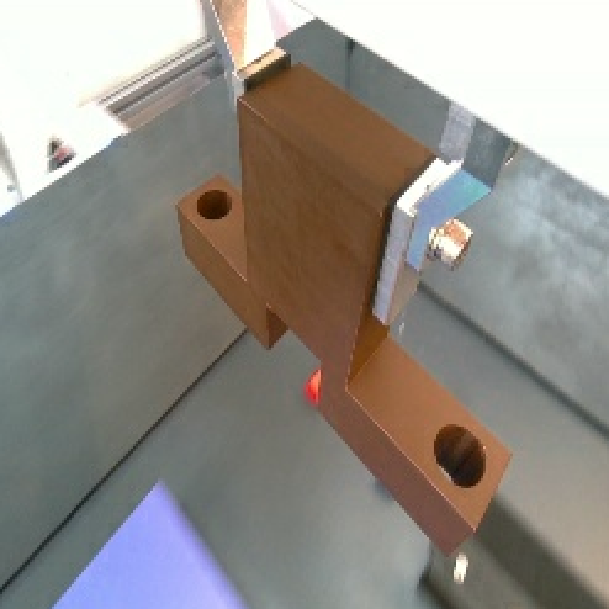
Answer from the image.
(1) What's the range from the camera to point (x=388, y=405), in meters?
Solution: 0.161 meters
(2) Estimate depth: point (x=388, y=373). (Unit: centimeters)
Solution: 16.9 centimeters
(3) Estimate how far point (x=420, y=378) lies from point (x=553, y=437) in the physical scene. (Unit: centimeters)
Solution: 33.9 centimeters
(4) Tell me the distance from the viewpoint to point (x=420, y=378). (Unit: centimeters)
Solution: 17.0 centimeters
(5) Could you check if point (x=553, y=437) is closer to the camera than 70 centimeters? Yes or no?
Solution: Yes
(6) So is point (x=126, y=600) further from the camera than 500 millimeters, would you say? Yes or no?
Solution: No
